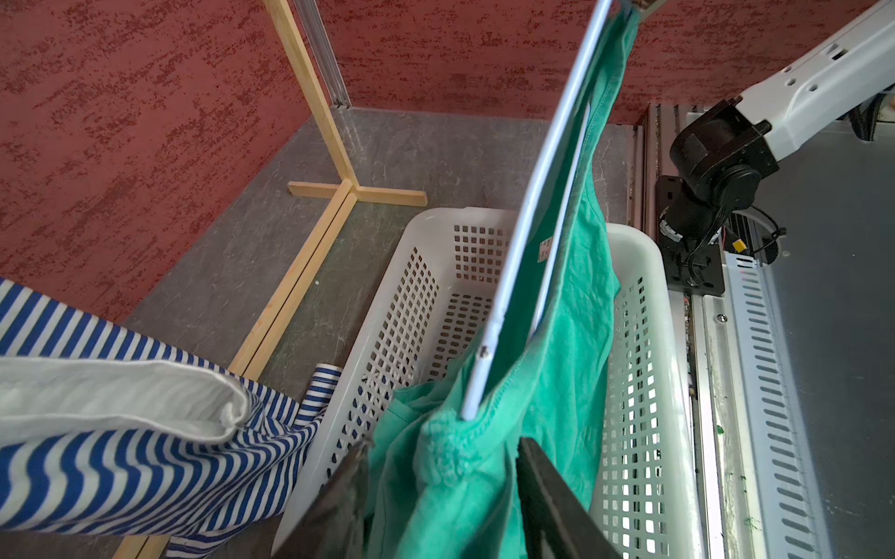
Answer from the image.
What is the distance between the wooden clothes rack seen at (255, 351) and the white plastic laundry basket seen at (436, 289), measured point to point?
Roughly 0.241 m.
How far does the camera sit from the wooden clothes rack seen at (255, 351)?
Roughly 0.398 m.
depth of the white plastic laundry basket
Roughly 0.413 m.
